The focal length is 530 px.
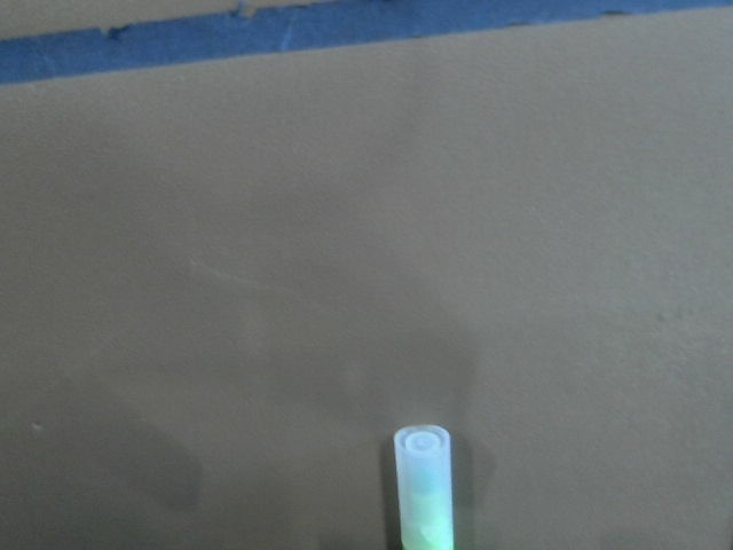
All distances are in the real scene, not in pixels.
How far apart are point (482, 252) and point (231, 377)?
0.08 m

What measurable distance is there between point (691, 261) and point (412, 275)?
0.08 m

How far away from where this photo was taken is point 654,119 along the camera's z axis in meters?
0.14

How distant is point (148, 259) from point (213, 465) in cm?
6.6

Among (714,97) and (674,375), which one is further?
(674,375)

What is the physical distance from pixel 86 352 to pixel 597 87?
15.4 cm

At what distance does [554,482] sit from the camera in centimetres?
16.6

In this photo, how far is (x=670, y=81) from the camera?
0.13 metres

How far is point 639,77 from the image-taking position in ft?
0.43

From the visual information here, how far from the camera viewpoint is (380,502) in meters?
0.17

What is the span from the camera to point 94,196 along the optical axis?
138 mm

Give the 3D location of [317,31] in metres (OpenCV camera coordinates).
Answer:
(-0.012, -0.059, 0.128)

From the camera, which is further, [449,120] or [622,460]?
[622,460]

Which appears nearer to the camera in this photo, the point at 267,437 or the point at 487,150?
the point at 487,150

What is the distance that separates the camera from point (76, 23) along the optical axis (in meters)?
0.13

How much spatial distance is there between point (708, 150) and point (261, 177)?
0.12 meters

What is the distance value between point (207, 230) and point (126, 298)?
0.099 ft

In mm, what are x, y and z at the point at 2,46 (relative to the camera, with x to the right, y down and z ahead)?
(-88, -56, 127)

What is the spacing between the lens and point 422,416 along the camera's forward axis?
159 mm

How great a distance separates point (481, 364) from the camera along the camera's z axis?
154 millimetres

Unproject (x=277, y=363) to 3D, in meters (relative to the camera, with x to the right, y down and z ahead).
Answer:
(-0.026, 0.025, 0.153)
